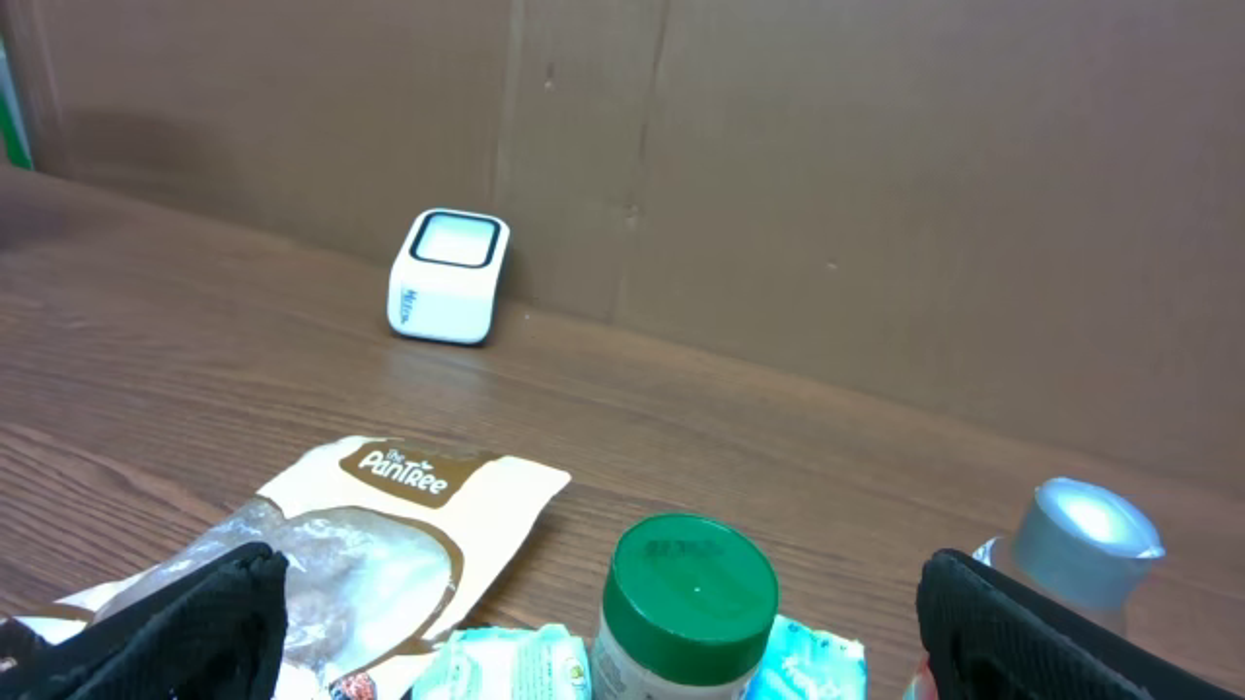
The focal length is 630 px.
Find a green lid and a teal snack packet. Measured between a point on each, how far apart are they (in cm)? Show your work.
Green lid: pixel (689, 609), depth ≈ 22.4 cm
Teal snack packet: pixel (814, 669), depth ≈ 27.6 cm
Gap in the image plane ≈ 7.8 cm
Depth gap = 27.6 - 22.4 = 5.2 cm
Total distance = sqrt(gap in the image plane^2 + depth gap^2) = sqrt(7.8^2 + 5.2^2) = 9.4 cm
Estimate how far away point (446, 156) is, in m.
0.645
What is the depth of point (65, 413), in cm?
39.0
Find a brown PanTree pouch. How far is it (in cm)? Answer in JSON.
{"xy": [395, 518], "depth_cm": 31.0}
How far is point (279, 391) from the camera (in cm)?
44.7
